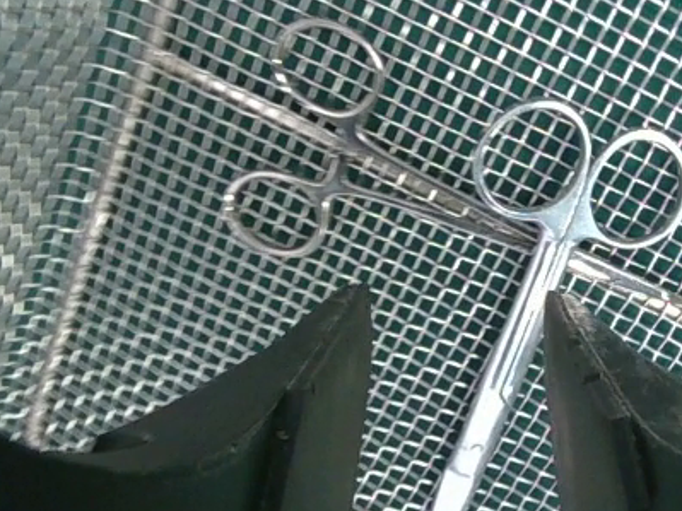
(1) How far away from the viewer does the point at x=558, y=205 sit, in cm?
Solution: about 18.6 cm
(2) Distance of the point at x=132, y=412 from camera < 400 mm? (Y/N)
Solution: Y
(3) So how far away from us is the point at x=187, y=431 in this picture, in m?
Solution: about 0.080 m
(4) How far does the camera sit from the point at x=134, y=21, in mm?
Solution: about 197 mm
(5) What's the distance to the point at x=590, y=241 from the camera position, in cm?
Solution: about 18.8 cm
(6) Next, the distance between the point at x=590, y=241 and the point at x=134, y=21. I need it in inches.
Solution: about 5.2 in
